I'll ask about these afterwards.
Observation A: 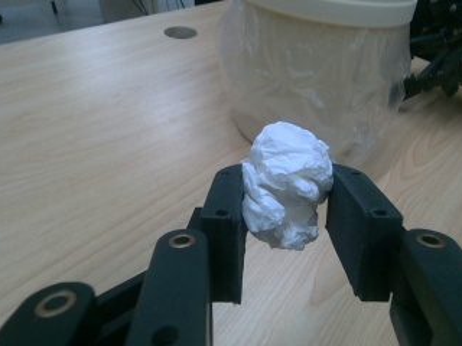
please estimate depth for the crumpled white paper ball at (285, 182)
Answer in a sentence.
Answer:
From where the picture was taken, the crumpled white paper ball at (285, 182) is about 9.2 centimetres away.
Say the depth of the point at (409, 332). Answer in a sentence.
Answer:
The point at (409, 332) sits 6.3 centimetres from the camera.
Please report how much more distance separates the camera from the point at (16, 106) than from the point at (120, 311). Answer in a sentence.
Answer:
The difference in camera distance, the point at (16, 106) minus the point at (120, 311), is 25.5 centimetres.
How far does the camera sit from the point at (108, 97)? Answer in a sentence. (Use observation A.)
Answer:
The camera is separated from the point at (108, 97) by 34.3 centimetres.
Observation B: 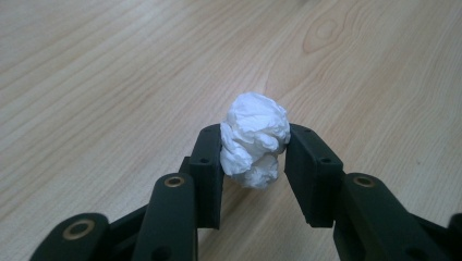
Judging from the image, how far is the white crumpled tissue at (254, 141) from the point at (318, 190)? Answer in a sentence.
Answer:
The distance separating the white crumpled tissue at (254, 141) and the point at (318, 190) is roughly 2.9 centimetres.
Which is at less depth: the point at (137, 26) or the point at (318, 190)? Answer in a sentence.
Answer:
Comparing the point at (137, 26) with the point at (318, 190), the nearer to the camera is the point at (318, 190).
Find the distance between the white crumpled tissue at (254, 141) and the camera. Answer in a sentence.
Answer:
The distance between the lens and the white crumpled tissue at (254, 141) is 9.0 centimetres.
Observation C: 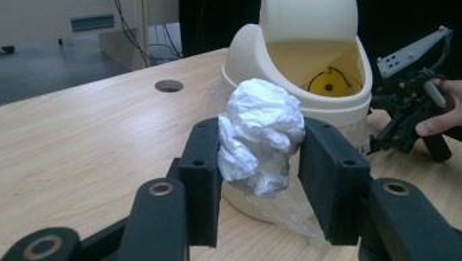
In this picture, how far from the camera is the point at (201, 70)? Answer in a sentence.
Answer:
From the viewpoint of this photo, the point at (201, 70) is 58.6 centimetres away.
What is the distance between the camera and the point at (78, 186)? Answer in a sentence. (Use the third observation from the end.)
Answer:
The point at (78, 186) is at a depth of 25.0 centimetres.
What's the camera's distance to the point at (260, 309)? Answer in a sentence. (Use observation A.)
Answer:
Looking through the camera, the point at (260, 309) is about 18.5 centimetres away.
